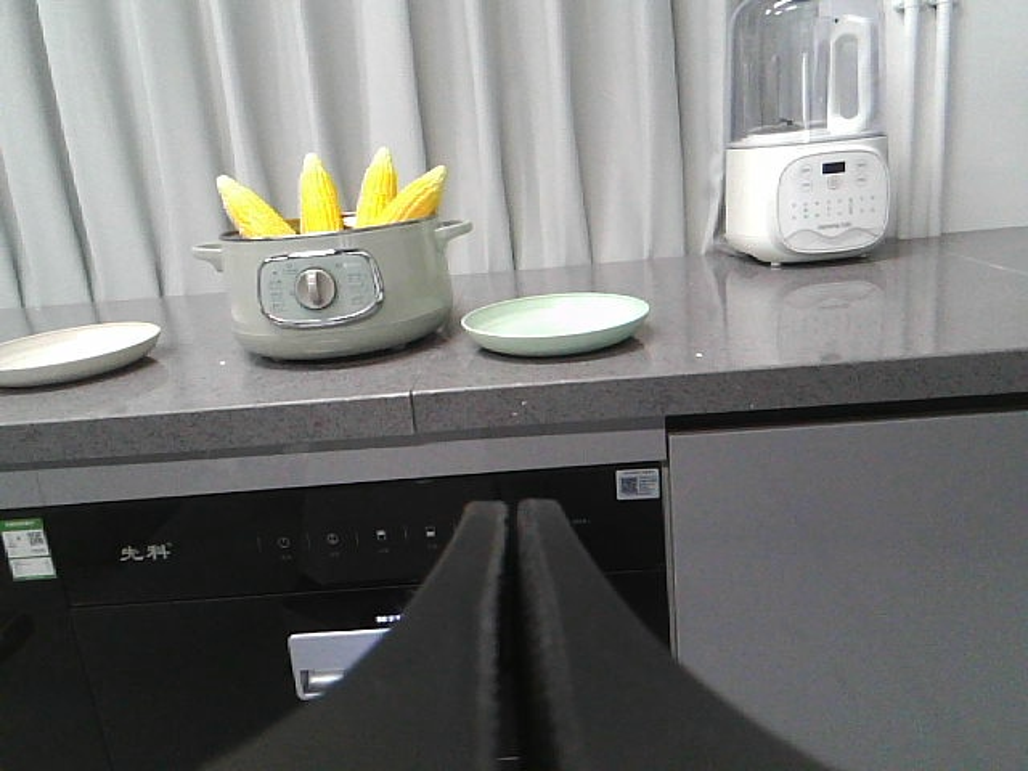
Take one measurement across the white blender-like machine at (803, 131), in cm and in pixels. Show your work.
Real span ≈ 21.7 cm
Edge pixels: (731, 131), (884, 131)
Span in pixels = 884 - 731 = 153 px
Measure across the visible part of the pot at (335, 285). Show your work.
Real span ≈ 12.2 cm
Edge pixels: (331, 233), (341, 355)
Span in pixels = sqrt((341 - 331)^2 + (355 - 233)^2) = 122 px
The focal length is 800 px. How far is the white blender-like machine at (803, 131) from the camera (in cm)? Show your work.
Distance = focal length * real span / span in pixels = 800 * 21.7 / 153 = 113.5 cm
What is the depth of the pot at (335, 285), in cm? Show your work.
Distance = focal length * real span / span in pixels = 800 * 12.2 / 122 = 80.0 cm
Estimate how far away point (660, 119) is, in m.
1.24
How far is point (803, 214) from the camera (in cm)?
107.4
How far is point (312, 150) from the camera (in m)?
1.27
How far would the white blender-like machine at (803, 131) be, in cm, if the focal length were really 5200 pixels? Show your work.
Distance = focal length * real span / span in pixels = 5200 * 21.7 / 153 = 737.5 cm
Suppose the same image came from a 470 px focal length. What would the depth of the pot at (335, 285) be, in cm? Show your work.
Distance = focal length * real span / span in pixels = 470 * 12.2 / 122 = 47.0 cm
